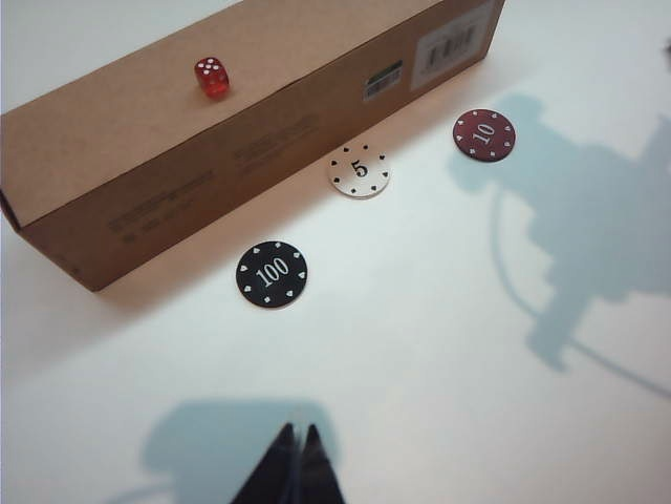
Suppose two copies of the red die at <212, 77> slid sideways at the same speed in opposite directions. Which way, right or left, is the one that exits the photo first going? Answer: left
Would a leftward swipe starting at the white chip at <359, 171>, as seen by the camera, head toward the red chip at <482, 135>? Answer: no
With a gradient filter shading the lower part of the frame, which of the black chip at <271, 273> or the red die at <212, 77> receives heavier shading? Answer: the black chip
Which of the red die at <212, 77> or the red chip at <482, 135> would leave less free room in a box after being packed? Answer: the red chip
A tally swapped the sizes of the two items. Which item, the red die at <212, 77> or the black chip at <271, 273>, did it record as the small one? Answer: the black chip
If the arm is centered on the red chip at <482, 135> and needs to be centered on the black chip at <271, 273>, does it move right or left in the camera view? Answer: left
